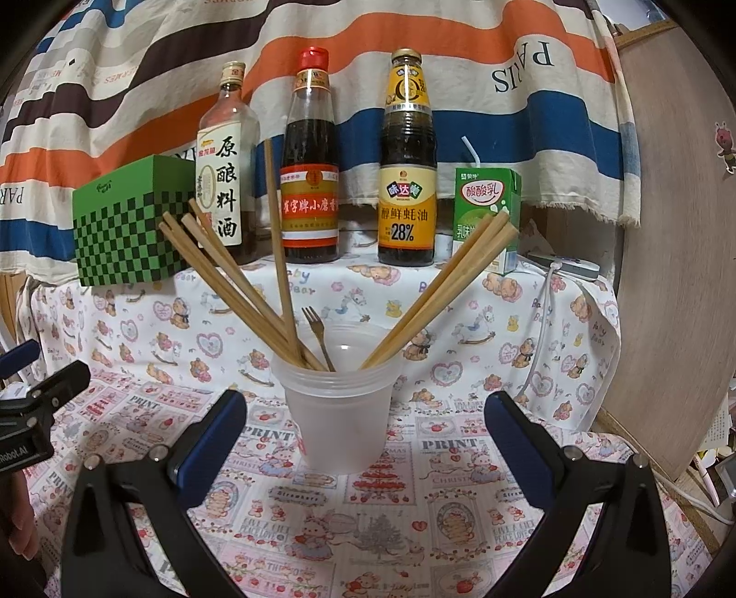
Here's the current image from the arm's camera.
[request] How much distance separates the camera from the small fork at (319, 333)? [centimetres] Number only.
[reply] 23.4
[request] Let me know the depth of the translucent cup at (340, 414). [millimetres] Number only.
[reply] 174
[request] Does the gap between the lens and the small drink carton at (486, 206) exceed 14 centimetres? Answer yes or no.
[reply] yes
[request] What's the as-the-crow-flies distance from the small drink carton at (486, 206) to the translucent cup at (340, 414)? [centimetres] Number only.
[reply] 23.2
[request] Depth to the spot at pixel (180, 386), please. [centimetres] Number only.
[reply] 29.8
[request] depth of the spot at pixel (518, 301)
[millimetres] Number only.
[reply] 263
